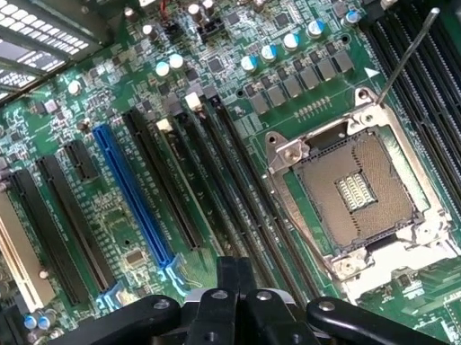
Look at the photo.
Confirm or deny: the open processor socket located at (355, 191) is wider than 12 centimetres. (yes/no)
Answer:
No.
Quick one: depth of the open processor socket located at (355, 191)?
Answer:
20.1 centimetres.
